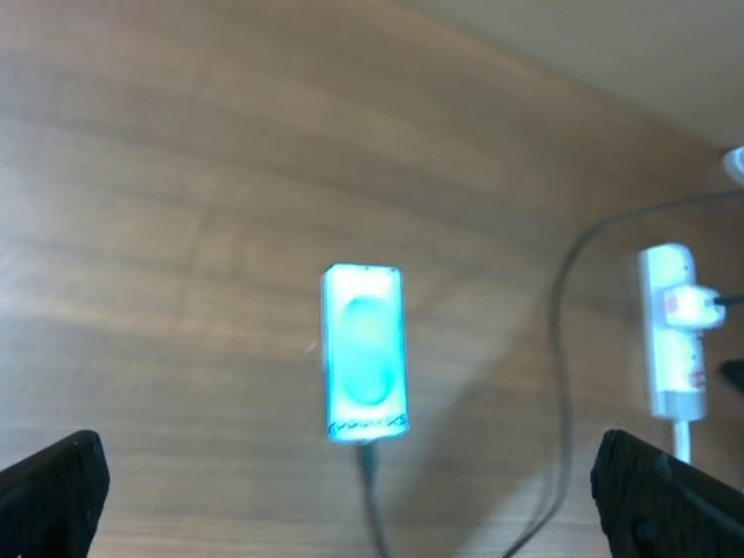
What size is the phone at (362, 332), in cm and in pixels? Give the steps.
Physical span ≈ 14.6 cm
Edges: (360, 264), (367, 441)
Apparent span = √((367 − 360)² + (441 − 264)²) = 177 px
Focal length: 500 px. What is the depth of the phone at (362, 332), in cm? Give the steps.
Distance = focal length × physical span / apparent span = 500 × 14.6 / 177 = 41.2 cm
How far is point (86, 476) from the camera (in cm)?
8.8
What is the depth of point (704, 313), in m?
0.537
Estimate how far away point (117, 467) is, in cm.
33.3
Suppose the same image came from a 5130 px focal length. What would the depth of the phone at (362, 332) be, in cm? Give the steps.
Distance = focal length × physical span / apparent span = 5130 × 14.6 / 177 = 423.2 cm
